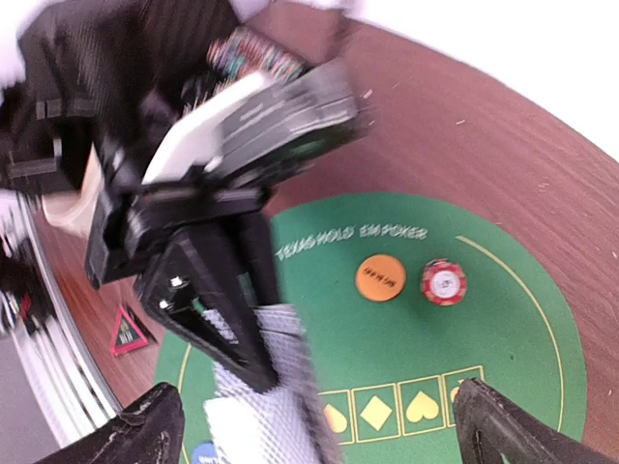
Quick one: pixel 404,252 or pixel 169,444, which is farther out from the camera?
pixel 404,252

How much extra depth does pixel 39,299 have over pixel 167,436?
289 mm

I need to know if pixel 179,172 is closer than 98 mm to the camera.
no

